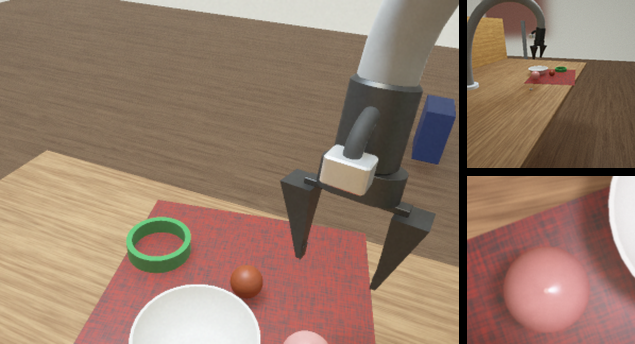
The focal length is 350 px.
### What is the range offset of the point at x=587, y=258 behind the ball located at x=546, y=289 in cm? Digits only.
5.8

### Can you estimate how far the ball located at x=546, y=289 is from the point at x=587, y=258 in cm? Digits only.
6.8

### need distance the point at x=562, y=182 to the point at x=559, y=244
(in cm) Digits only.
4.8

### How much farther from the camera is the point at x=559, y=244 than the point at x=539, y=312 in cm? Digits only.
5.6

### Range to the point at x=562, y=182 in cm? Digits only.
26.4

